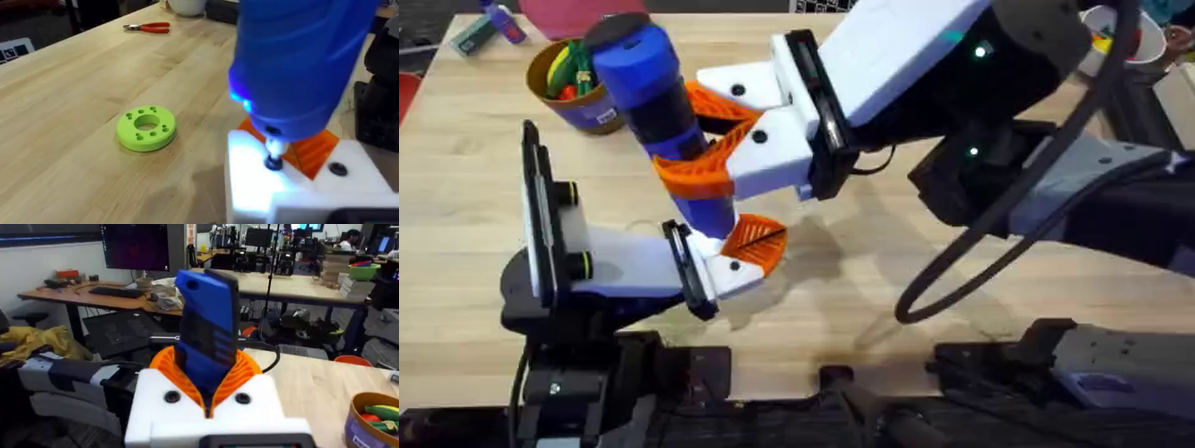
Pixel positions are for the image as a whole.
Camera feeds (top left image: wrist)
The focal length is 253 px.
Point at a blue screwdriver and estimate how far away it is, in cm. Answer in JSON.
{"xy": [301, 50], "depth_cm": 9.7}
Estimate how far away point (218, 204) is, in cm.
30.7
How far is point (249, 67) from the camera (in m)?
0.111
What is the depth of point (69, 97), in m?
0.456
